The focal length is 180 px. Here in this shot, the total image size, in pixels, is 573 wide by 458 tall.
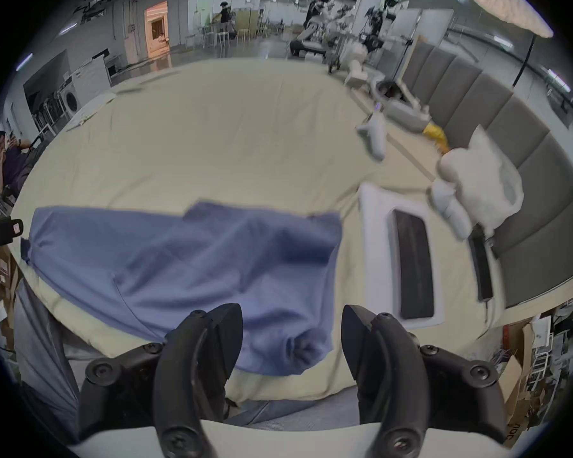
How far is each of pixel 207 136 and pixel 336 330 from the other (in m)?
0.357

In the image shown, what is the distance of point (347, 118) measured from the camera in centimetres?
37.3

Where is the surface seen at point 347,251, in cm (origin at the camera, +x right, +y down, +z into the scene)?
(7.5, 2.8, 21.6)

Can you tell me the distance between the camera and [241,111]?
33.1 cm

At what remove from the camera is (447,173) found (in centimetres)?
31.8

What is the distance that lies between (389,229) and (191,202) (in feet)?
0.923

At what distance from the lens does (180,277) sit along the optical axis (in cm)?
17.1

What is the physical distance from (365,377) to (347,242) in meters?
0.171

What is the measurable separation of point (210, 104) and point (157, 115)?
13.9cm

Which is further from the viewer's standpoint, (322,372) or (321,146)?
(321,146)

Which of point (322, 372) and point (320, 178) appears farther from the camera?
point (320, 178)

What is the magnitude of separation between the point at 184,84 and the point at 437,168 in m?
0.807

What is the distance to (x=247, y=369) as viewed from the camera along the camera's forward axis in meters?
0.139

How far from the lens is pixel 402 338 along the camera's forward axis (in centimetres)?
5.8

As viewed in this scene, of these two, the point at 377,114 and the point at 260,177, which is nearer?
the point at 260,177

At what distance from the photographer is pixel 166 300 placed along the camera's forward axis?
0.158 m

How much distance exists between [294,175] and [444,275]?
29.0 centimetres

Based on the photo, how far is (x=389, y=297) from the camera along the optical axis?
0.192 meters

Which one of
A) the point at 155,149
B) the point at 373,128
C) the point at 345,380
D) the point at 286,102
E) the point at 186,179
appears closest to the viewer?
the point at 345,380

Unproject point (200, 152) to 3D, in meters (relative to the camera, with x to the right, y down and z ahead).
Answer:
(-0.142, -0.125, 0.262)

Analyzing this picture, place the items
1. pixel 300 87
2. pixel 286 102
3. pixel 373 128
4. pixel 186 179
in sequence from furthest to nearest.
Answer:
pixel 300 87 > pixel 286 102 > pixel 373 128 > pixel 186 179

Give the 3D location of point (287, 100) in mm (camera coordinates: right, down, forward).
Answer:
(0, -320, 377)

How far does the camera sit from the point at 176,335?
61mm
